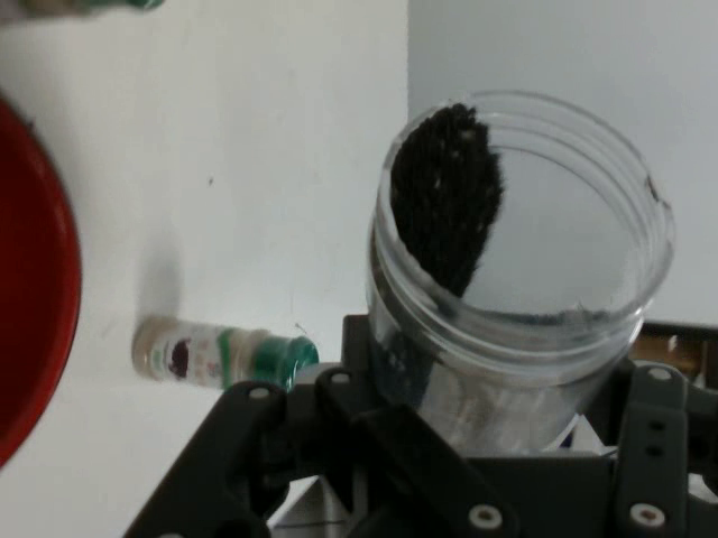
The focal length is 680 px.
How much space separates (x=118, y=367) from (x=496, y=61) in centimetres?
72.5

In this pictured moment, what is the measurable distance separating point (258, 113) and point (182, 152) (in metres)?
0.09

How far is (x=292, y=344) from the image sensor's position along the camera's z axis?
361mm

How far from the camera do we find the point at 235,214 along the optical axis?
1.553 ft

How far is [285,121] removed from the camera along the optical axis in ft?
1.73

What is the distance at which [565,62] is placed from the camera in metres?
0.90

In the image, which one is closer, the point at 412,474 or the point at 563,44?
the point at 412,474

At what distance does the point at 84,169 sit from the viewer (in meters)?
0.35

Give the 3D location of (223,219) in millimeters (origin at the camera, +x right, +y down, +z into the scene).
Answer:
(-93, -33, 462)

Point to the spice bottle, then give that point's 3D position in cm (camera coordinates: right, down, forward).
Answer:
[219,355], at (-7.6, 4.8, 36.9)

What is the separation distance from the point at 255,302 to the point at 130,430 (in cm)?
14.0

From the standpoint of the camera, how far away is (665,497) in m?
0.10

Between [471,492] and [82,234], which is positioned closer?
[471,492]

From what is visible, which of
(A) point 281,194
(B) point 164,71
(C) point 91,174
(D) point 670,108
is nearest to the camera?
(C) point 91,174

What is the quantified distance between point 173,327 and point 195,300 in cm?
5.2

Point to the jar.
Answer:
(522,280)

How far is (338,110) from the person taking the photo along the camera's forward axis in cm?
60.7

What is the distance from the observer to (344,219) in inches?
24.91

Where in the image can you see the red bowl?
(35, 304)

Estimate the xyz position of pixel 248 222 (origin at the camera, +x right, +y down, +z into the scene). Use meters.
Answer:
(-0.080, -0.033, 0.490)
